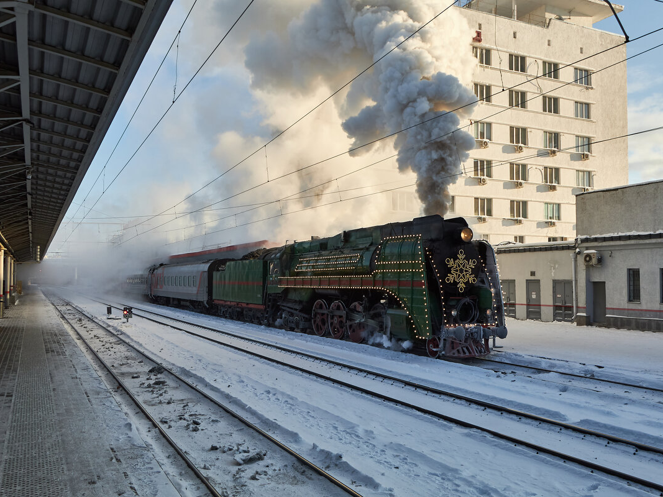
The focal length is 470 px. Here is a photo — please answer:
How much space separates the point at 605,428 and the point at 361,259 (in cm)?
717

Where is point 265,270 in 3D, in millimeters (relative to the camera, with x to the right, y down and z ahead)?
(-2469, 822, 17583)

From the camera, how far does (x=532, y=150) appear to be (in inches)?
1278

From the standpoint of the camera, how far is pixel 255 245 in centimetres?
2530

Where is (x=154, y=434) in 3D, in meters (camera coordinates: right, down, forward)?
(-2.15, 2.26, 5.77)

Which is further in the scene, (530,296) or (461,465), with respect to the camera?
(530,296)

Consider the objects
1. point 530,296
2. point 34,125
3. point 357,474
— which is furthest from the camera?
point 530,296

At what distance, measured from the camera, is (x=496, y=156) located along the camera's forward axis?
103ft

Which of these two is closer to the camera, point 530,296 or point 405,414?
point 405,414

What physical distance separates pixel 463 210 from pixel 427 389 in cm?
2453

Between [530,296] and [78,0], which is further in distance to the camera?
[530,296]

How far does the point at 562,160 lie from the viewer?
33.7 m

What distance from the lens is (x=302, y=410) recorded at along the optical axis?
675 centimetres

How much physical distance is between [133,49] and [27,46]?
1.25 meters

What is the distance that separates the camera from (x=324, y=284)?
1363 centimetres

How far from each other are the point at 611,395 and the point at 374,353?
5240 millimetres

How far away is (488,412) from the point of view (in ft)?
21.5

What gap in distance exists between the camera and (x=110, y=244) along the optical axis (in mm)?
58097

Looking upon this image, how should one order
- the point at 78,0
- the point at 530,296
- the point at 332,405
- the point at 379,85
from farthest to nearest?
the point at 530,296 > the point at 379,85 > the point at 332,405 > the point at 78,0

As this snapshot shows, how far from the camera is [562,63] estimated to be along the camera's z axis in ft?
108

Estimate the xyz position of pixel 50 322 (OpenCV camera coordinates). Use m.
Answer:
(-11.29, 2.99, 19.16)

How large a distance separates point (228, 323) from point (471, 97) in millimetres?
12515

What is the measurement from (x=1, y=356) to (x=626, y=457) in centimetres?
1213
